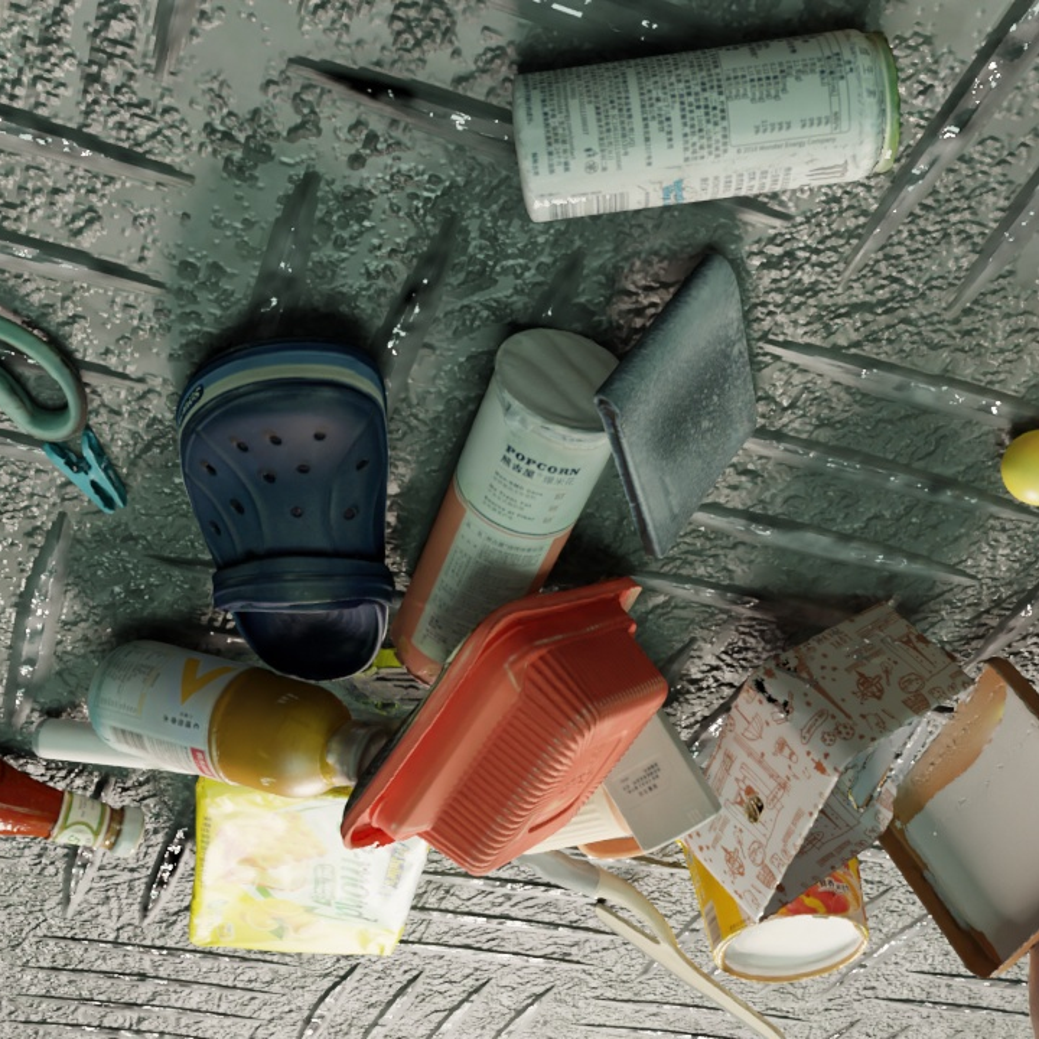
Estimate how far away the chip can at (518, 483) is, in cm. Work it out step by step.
Edge pixels: (568, 331), (430, 684)
Physical size across the view ~ 19.7 cm
Apparent size = sqrt((568 - 430)**2 + (684 - 331)**2) = 379 px
Focal length ~ 1320 px
Distance from the camera = focal length * physical size / apparent size = 1320 * 19.7 / 379 = 68.6 cm
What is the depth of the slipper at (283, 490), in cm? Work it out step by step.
Edge pixels: (283, 341), (294, 678)
Physical size across the view ~ 17.3 cm
Apparent size = sqrt((294 - 283)**2 + (678 - 341)**2) = 337 px
Distance from the camera = focal length * physical size / apparent size = 1320 * 17.3 / 337 = 67.8 cm
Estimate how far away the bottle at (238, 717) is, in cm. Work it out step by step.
Edge pixels: (90, 687), (375, 755)
Physical size across the view ~ 16.7 cm
Apparent size = sqrt((375 - 90)**2 + (755 - 687)**2) = 293 px
Distance from the camera = focal length * physical size / apparent size = 1320 * 16.7 / 293 = 75.2 cm
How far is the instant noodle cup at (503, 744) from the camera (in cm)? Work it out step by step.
Edge pixels: (633, 581), (431, 845)
Physical size across the view ~ 17.9 cm
Apparent size = sqrt((633 - 431)**2 + (845 - 581)**2) = 332 px
Distance from the camera = focal length * physical size / apparent size = 1320 * 17.9 / 332 = 71.2 cm
